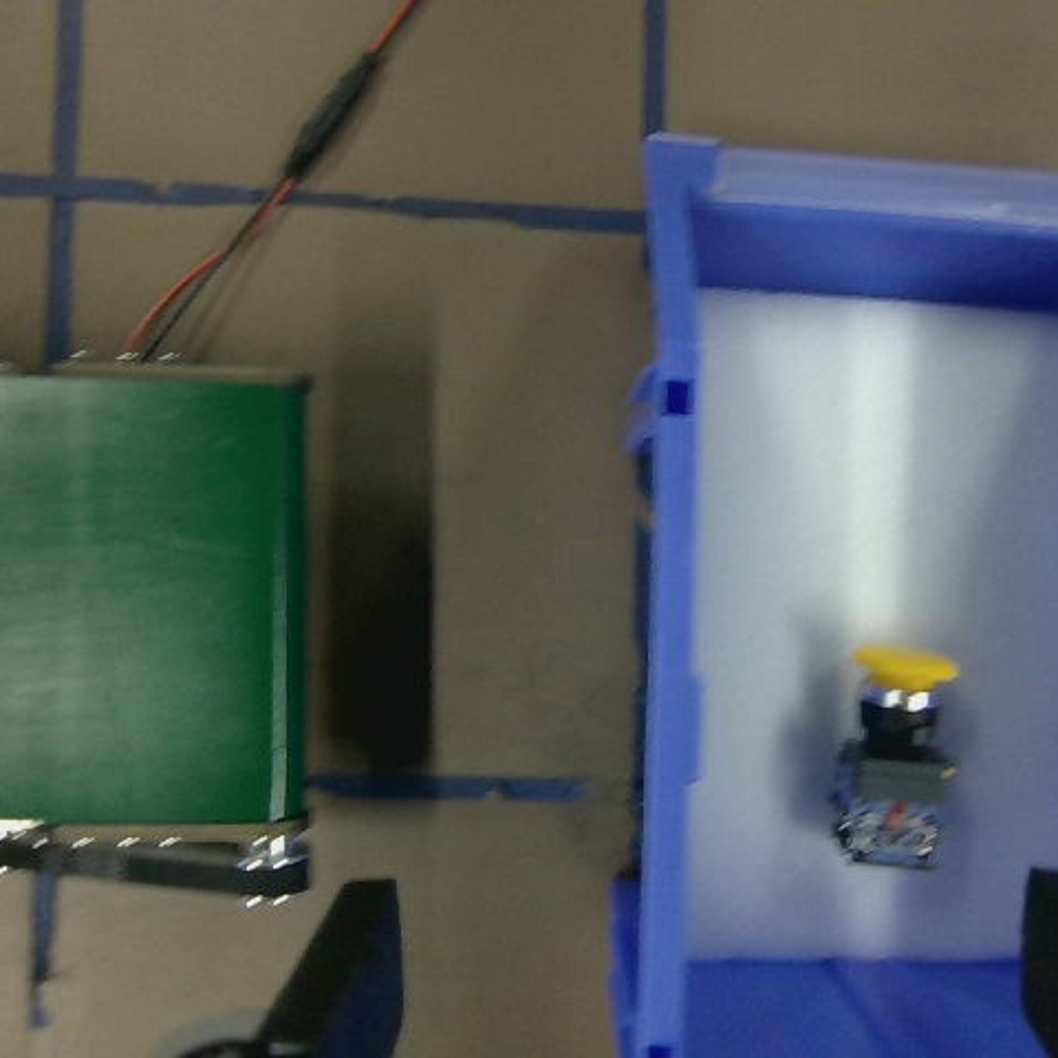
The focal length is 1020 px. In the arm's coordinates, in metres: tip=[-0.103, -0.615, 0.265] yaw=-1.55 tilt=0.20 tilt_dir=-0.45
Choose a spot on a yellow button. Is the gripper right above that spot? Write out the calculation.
Yellow button: pixel (907, 671)
Where the gripper would land: (608, 722)
Error right in the image: about 0.103 m
Error up in the image: about 0.022 m
Image right, in the arm's axes = (cos(yaw), sin(yaw)) = (cos(-1.55), sin(-1.55)) = (0.021, -1.000)
Image up, in the arm's axes = (-sin(yaw), cos(yaw)) = (1.000, 0.021)
Move = error right * image right + error up * image up = 0.103 * (0.021, -1.000) + 0.022 * (1.000, 0.021) = (0.024, -0.103) m
New position = tip + move = (-0.103, -0.615) + (0.024, -0.103) = (-0.079, -0.718) m
Length of the move = sqrt(0.024^2 + (-0.103)^2) = 0.106 m
Lined up (within 0.02 m)? 0.106 >= 0.02, so no
